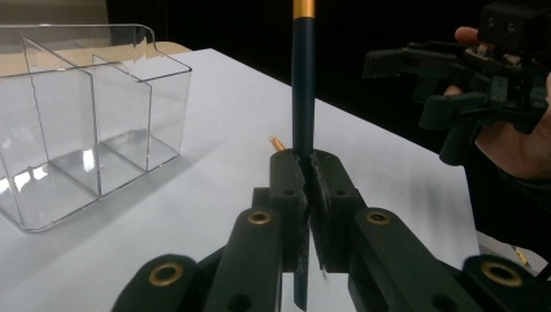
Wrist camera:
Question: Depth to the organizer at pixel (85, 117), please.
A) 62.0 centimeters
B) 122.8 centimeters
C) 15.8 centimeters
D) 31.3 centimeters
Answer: C

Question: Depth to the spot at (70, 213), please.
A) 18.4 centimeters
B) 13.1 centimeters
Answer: A

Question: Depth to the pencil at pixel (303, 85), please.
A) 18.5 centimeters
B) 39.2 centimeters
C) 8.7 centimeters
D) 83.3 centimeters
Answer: C

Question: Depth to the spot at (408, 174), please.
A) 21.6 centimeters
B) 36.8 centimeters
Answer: B

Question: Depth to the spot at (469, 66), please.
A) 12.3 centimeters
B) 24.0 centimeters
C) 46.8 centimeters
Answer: B

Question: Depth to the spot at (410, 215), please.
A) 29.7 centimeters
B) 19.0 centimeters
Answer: A

